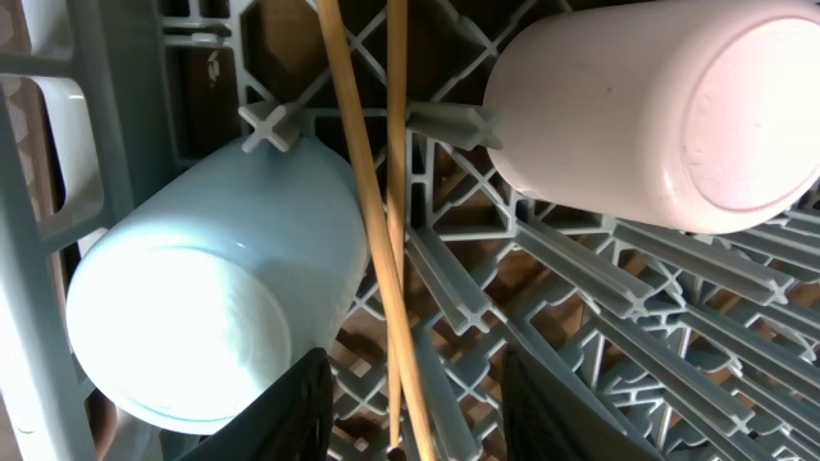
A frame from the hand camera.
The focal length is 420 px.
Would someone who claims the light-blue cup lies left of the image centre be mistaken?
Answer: no
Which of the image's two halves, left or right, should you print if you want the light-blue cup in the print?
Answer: left
